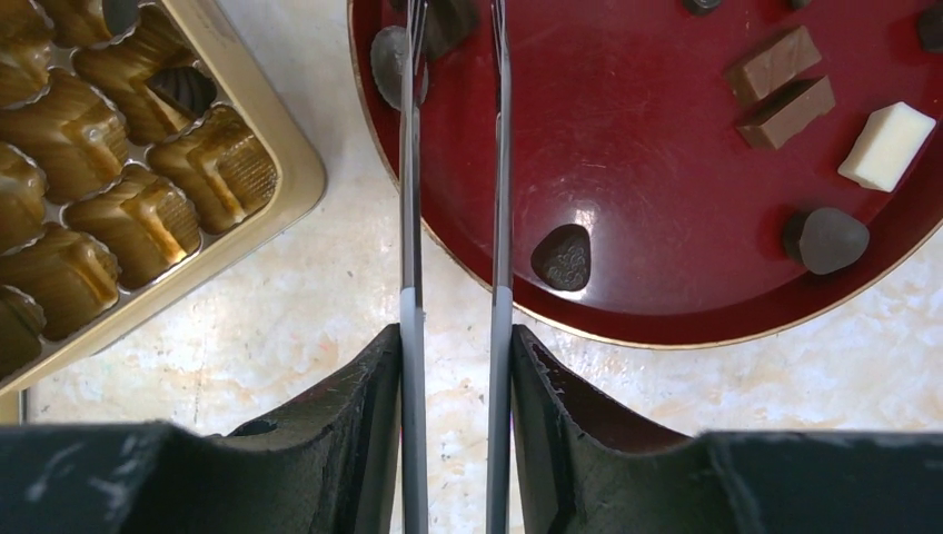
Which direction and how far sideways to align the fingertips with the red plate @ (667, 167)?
103 mm to the right to line up with the red plate @ (667, 167).

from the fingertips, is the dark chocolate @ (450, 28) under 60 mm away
nope

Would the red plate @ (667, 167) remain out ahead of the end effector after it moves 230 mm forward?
nope

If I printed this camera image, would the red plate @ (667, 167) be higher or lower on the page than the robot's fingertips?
The red plate @ (667, 167) is higher in the camera image.

